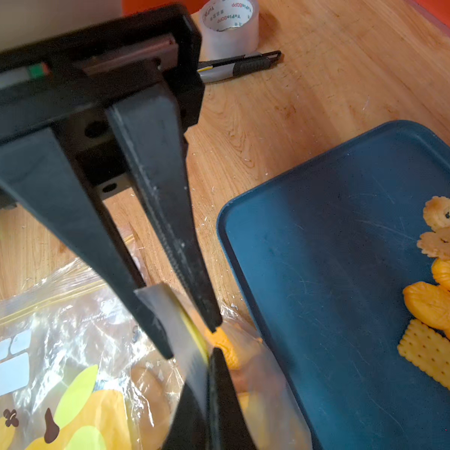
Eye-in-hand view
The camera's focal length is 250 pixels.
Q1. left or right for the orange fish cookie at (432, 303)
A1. right

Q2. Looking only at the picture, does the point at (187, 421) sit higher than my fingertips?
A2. No

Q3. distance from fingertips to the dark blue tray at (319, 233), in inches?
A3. 8.7

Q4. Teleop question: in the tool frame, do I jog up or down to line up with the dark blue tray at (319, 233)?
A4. down

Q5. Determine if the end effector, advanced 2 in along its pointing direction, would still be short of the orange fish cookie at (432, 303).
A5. Yes

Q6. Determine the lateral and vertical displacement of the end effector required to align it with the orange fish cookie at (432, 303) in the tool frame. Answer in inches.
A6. 7.6 to the right, 2.8 down

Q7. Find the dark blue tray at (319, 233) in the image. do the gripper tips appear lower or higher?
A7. Lower

